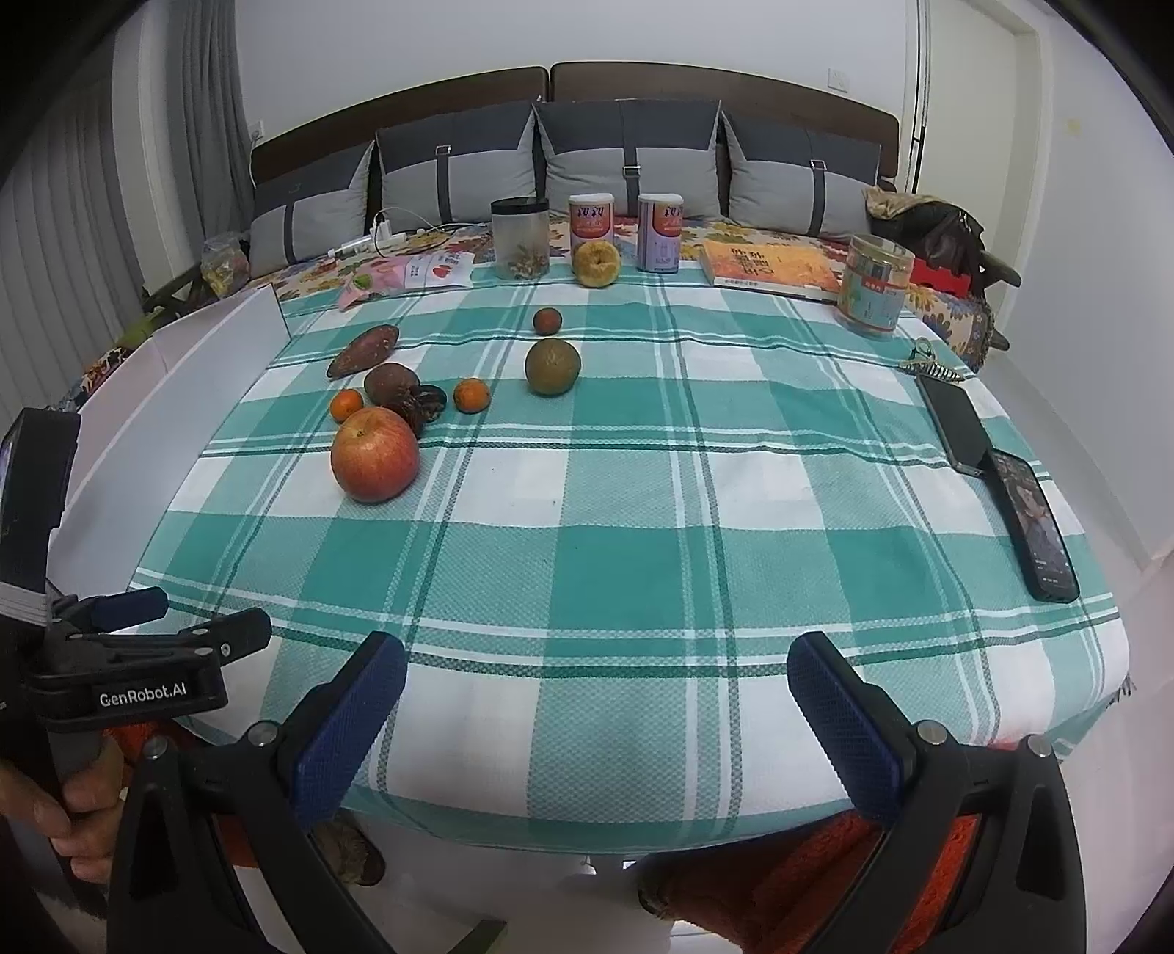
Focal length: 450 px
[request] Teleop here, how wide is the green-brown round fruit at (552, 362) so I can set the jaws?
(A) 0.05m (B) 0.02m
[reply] (A)
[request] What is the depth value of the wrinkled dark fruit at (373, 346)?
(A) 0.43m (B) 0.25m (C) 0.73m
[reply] (A)
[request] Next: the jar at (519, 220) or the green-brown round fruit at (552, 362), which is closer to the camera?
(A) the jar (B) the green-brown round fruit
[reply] (B)
